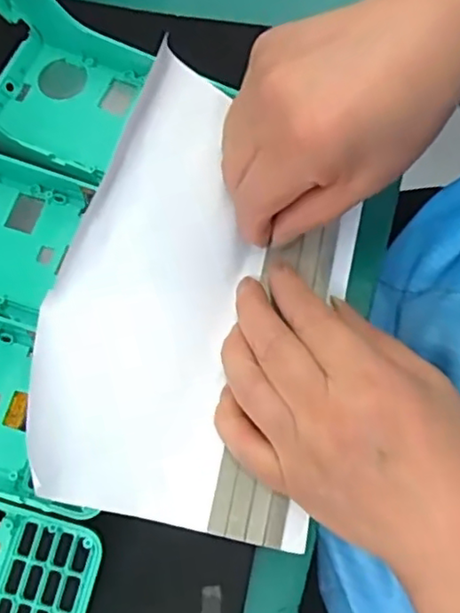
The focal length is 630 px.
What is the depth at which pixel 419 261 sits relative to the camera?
390mm

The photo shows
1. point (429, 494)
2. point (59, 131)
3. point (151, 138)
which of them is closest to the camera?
point (429, 494)

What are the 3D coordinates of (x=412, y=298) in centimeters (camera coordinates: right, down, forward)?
(10.5, -0.5, 36.6)

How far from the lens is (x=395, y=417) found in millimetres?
247

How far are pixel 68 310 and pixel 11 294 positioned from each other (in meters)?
0.06

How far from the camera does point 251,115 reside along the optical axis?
0.862 feet

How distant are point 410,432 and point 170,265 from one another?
0.13 metres

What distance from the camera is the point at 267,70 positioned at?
9.92 inches

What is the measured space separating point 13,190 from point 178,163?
0.331ft

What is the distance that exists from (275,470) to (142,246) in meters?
0.11

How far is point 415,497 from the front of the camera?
24.5 centimetres

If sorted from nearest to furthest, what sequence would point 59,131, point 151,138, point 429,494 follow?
point 429,494 < point 151,138 < point 59,131

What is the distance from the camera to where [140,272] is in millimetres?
279

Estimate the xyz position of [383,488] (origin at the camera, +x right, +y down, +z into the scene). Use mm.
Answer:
(60, 71, 247)

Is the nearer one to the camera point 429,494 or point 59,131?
point 429,494

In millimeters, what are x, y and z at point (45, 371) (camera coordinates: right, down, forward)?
(-75, 26, 253)

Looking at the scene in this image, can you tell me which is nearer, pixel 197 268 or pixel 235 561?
pixel 235 561

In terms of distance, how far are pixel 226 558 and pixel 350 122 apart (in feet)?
0.61

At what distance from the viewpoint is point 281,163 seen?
25.4 cm

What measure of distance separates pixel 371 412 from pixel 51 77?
25.2cm

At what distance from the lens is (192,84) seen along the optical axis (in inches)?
11.29

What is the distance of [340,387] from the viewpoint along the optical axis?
0.25 m

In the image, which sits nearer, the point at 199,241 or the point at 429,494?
the point at 429,494
